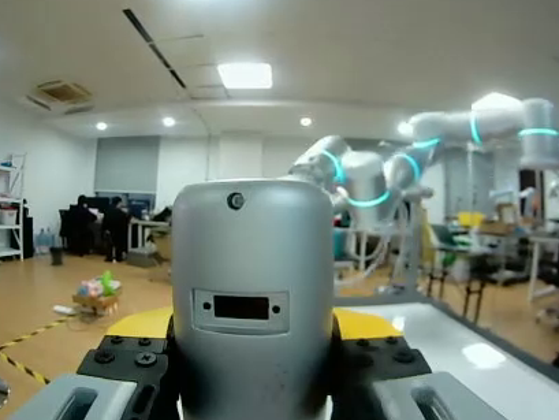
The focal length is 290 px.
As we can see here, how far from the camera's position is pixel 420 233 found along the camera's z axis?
7.368 feet

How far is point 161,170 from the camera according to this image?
17.306 ft

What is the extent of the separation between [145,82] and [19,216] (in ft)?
9.933

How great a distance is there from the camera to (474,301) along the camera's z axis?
2.585 m

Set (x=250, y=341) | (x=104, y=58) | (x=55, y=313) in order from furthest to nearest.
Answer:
1. (x=104, y=58)
2. (x=55, y=313)
3. (x=250, y=341)

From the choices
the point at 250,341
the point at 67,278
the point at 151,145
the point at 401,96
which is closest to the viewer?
the point at 250,341

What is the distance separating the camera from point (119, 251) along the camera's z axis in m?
4.640

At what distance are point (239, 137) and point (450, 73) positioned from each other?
3.807 metres

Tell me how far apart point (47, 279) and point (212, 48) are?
3.420 metres

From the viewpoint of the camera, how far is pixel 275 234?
0.076 metres

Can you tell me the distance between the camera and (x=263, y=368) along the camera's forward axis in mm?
72

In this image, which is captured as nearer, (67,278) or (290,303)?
(290,303)

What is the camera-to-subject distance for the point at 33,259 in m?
3.454

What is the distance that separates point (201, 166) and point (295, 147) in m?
1.823

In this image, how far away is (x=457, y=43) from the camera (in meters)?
2.106

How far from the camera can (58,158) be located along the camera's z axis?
4.315 meters

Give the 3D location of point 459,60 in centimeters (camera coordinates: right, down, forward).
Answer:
(202.3, -156.9, 241.6)

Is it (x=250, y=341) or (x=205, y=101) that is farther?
(x=205, y=101)

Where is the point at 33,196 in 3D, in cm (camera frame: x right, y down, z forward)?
(-430.6, -14.0, 374.0)

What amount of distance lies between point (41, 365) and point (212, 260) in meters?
2.035

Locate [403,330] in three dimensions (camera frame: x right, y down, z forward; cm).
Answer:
(27.5, 26.7, 55.8)

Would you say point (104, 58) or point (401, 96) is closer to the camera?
point (104, 58)

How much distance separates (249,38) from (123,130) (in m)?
3.659
